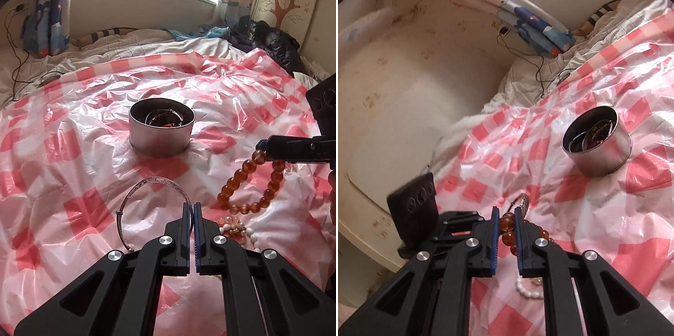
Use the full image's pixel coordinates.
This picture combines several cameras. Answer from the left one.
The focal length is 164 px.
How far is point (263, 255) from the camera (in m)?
0.065
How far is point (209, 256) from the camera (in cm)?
7.2
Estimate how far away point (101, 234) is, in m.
0.150
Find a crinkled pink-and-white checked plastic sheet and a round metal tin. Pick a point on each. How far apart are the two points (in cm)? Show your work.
Crinkled pink-and-white checked plastic sheet: at (57, 158), depth ~ 16.8 cm
Round metal tin: at (161, 130), depth ~ 19.8 cm
Gap in the image plane ~ 14.8 cm
Depth gap = 19.8 - 16.8 = 3.0 cm
Straight-line distance = sqrt(gap in the image plane**2 + depth gap**2) = sqrt(14.8**2 + 3.0**2) = 15.1 cm
